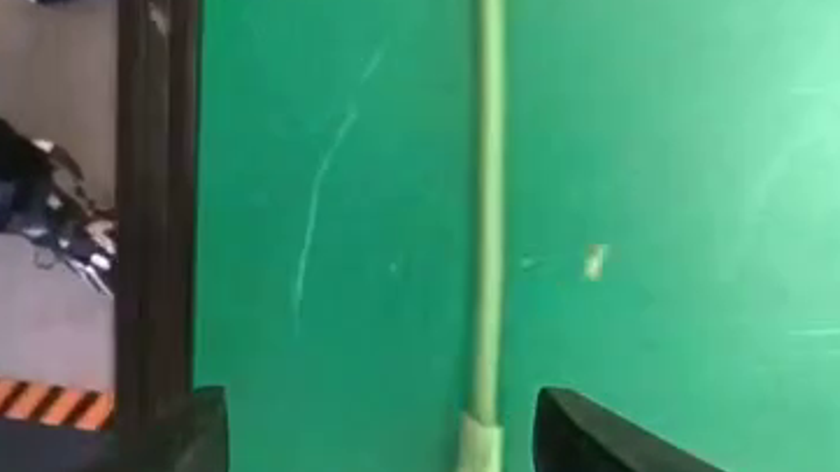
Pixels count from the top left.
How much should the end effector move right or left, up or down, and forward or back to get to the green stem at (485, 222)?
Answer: 0.022 meters right, 0.018 meters up and 0.045 meters forward
